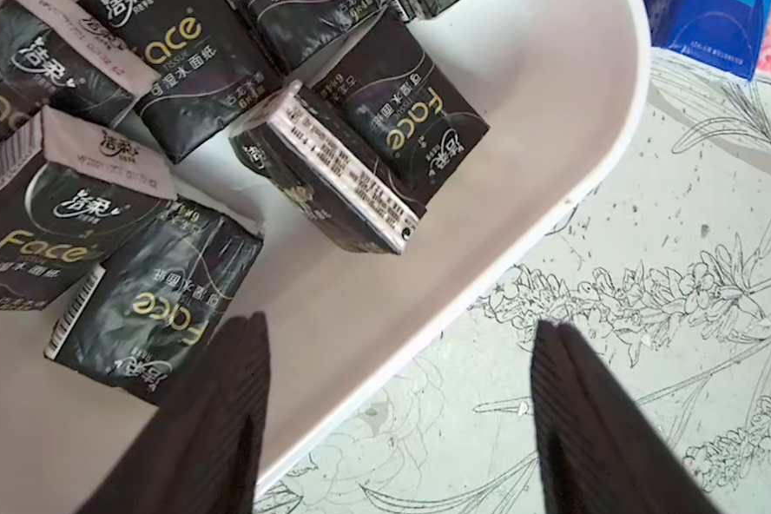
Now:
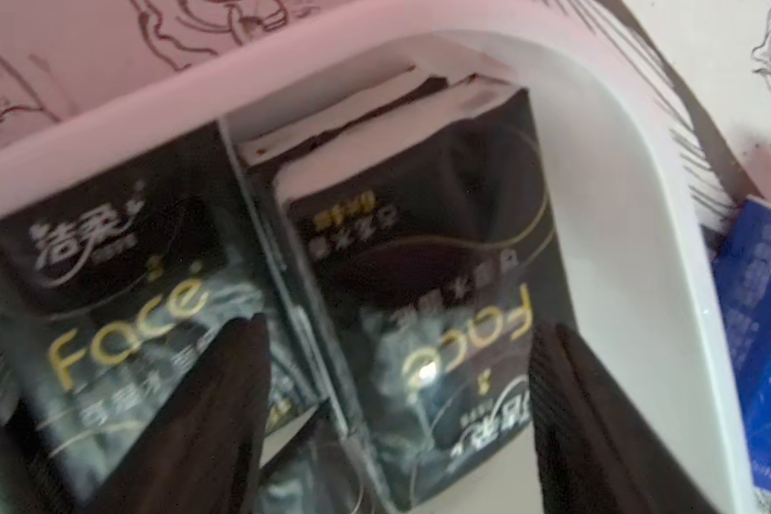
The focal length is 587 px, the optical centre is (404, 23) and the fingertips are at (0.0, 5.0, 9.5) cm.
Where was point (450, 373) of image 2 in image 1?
out of view
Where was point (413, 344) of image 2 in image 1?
out of view
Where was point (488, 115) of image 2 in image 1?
out of view
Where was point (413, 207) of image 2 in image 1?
out of view
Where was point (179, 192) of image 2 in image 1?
out of view
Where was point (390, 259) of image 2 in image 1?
out of view
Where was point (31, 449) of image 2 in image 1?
[248, 24]
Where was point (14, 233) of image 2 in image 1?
out of view
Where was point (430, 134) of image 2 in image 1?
out of view
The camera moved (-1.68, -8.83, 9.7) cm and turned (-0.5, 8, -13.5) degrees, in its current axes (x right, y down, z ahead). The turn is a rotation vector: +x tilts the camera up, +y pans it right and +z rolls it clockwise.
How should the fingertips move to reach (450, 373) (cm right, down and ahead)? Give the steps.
In image 1: out of view, so can't triangulate
Depth ≈ 10.2 cm
Right of the camera ≈ 0.8 cm
Down from the camera ≈ 5.7 cm
Offset = (right, down, depth) − fingertips = (0.8, 5.7, 10.2) − (0.0, 5.0, 9.5) = (0.8, 0.7, 0.7) cm
Between the fingers? yes
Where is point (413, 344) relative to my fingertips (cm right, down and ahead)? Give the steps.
In image 1: out of view, so can't triangulate
Depth ≈ 9.9 cm
Right of the camera ≈ 0.2 cm
Down from the camera ≈ 5.1 cm
Offset = (right, down, depth) − fingertips = (0.2, 5.1, 9.9) − (0.0, 5.0, 9.5) = (0.2, 0.1, 0.4) cm
Between the fingers? yes
